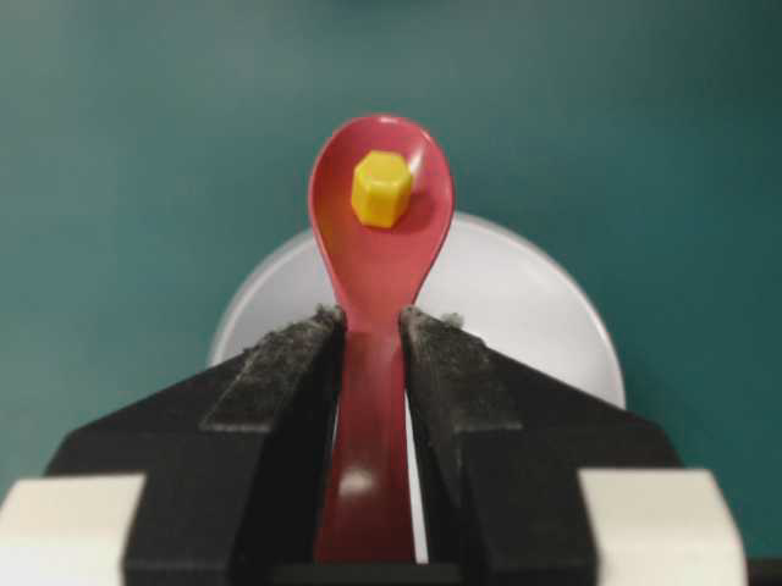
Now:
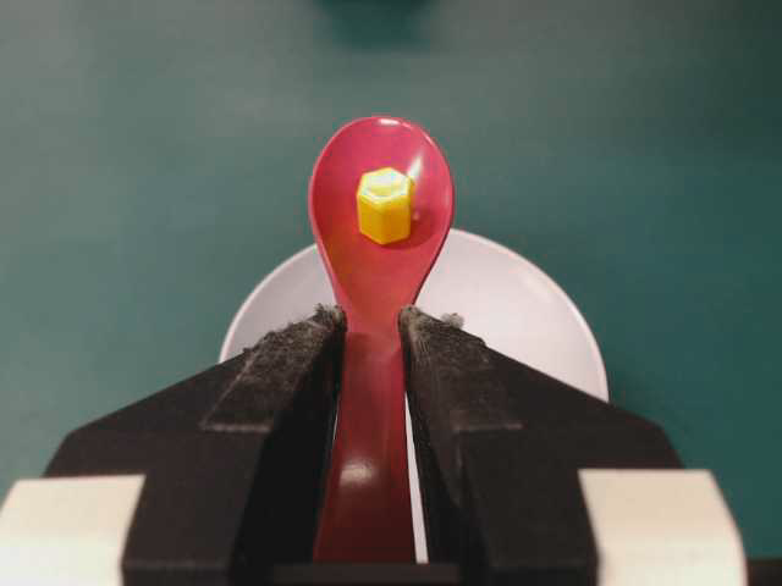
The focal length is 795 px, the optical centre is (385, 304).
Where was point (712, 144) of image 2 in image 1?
[726, 117]
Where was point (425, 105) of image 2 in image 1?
[426, 80]
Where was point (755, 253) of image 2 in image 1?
[770, 232]
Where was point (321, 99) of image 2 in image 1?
[318, 75]
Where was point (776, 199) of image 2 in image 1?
out of view
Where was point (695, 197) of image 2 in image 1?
[708, 173]
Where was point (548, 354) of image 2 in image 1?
[556, 348]
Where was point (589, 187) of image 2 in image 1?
[597, 165]
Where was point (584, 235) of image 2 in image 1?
[592, 216]
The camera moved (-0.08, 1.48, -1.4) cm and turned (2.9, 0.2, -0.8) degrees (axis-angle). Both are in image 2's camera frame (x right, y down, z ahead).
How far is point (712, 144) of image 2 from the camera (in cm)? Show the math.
Match in image 1: (726, 117)
Lens distortion: small
Without the rotation = (726, 117) rotated by (-2.9, -0.2, 0.8) degrees = (721, 164)
Parallax in y = 164 - 144 = 20 px
Pixels from centre = 164 - 304 = -140 px
Depth = (focal length × move down - pixels from centre × move ahead) / parallax = (795 × 1.48 - (-140) × (-1.4)) / 20 = (1176.6 - 196) / 20 = 980.6 / 20 = 49.0 cm
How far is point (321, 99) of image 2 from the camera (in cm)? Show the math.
Match in image 1: (318, 75)
Lens distortion: small
Without the rotation = (318, 75) rotated by (-2.9, -0.2, 0.8) degrees = (319, 117)
Parallax in y = 117 - 99 = 18 px
Pixels from centre = 117 - 304 = -187 px
Depth = (focal length × move down - pixels from centre × move ahead) / parallax = (795 × 1.48 - (-187) × (-1.4)) / 18 = (1176.6 - 261.8) / 18 = 914.8 / 18 = 50.8 cm
